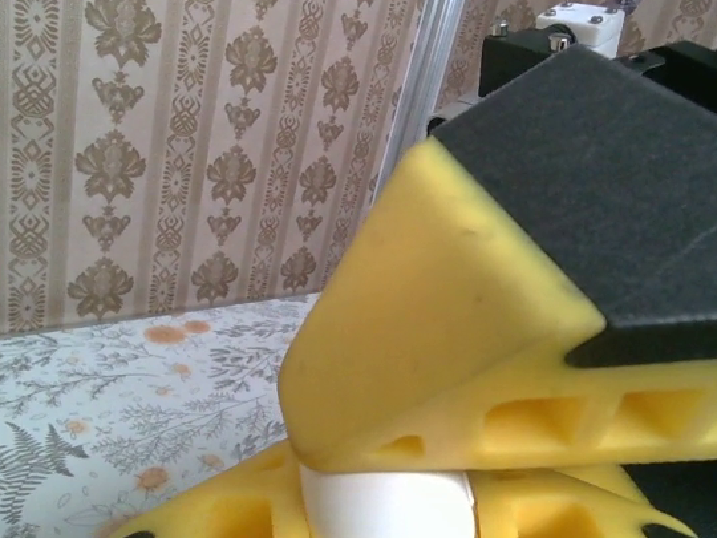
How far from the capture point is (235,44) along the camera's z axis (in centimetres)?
58.2

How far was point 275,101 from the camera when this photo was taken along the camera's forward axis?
25.40 inches

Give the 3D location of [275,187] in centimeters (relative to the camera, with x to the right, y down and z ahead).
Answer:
(-11.0, -10.7, 69.9)

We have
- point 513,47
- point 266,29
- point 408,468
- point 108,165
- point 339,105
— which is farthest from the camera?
point 339,105

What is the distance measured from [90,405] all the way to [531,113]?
0.463 m

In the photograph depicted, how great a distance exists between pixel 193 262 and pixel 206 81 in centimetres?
21.4

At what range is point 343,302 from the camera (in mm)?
61

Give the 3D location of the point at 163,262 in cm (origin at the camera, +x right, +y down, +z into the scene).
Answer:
(-23.0, -0.8, 62.5)

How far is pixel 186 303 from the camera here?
670mm

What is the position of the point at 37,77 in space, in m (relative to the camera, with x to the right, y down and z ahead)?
(-0.281, -0.167, 0.470)

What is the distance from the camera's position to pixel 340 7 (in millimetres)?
656

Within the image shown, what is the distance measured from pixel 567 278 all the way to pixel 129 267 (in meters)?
0.618

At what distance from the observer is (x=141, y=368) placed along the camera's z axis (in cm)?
50.1

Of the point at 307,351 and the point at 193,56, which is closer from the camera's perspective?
the point at 307,351

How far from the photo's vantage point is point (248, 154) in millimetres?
649

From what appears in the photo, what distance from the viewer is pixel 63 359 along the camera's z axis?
486 mm

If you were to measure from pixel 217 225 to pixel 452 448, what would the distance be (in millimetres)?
635

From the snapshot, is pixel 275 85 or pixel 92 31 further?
pixel 275 85

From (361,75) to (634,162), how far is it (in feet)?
2.360

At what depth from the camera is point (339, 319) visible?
0.061m

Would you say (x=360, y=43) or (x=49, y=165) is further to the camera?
(x=360, y=43)

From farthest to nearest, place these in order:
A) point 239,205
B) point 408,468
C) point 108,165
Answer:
point 239,205
point 108,165
point 408,468

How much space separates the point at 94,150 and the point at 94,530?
0.355m
